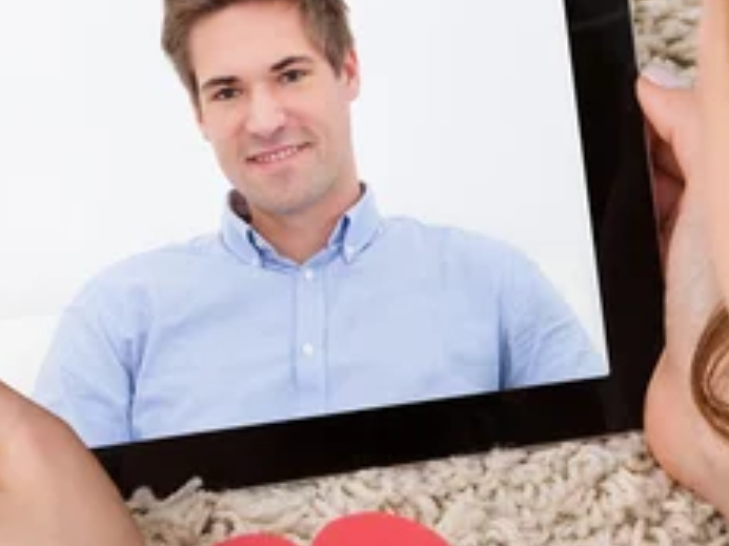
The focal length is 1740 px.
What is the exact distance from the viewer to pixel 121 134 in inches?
27.7

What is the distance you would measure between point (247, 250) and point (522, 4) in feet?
0.52

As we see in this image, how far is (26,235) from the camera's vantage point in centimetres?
70

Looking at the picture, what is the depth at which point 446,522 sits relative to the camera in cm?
73

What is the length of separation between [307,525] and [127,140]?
0.17 meters

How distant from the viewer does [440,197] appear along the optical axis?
725 millimetres

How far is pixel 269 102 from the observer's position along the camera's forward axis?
2.34 feet

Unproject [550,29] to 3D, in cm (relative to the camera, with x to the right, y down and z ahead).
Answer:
(8, -10, 74)

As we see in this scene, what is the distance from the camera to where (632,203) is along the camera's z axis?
2.44 ft

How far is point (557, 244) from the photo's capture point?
0.73 meters

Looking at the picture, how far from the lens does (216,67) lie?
71 centimetres

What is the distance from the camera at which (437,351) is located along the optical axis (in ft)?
2.37

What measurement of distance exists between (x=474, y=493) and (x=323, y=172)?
150mm

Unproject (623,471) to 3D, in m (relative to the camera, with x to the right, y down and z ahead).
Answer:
(0.11, 0.09, 0.75)

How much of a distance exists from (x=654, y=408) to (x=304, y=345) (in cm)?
15

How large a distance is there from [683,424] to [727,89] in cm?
28

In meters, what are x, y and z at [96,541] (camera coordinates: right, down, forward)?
(-0.10, 0.10, 0.67)

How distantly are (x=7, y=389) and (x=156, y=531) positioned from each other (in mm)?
83
